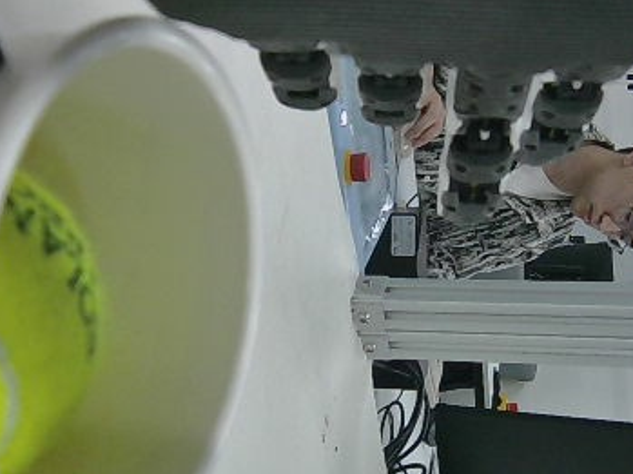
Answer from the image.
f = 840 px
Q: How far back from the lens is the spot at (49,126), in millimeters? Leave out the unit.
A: 206
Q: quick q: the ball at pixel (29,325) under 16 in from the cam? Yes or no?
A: yes
